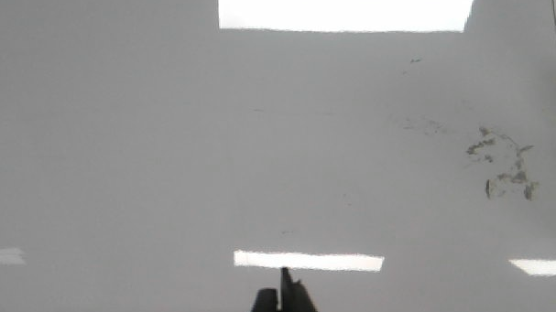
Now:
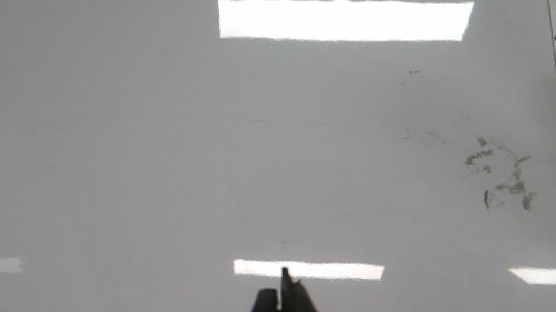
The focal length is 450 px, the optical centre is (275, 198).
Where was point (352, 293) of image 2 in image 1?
[352, 284]
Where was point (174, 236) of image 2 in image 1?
[175, 227]
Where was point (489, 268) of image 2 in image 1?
[490, 259]
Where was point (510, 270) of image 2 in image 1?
[511, 261]
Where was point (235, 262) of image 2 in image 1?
[236, 254]
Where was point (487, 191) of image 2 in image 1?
[489, 181]
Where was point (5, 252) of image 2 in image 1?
[7, 243]
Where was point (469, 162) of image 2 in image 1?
[471, 151]
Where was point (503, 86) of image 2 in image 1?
[505, 76]
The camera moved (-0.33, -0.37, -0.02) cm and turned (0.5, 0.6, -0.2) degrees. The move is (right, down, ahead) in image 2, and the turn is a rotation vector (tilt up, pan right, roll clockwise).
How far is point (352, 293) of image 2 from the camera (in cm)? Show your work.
Same point in image 1: (352, 284)
Lens distortion: small
With the camera's turn undone = (352, 284) rotated by (-0.5, -0.6, 0.2) degrees = (347, 288)
Disparity in x = 347 - 352 = -5 px, too small to triangulate
Estimated depth ≈ 33.8 cm
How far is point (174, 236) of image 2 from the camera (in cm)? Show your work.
Same point in image 1: (175, 227)
Lens distortion: small
With the camera's turn undone = (175, 227) rotated by (-0.5, -0.6, 0.2) degrees = (170, 231)
Disparity in y = 231 - 236 = -5 px, too small to triangulate
Estimated depth ≈ 34.6 cm
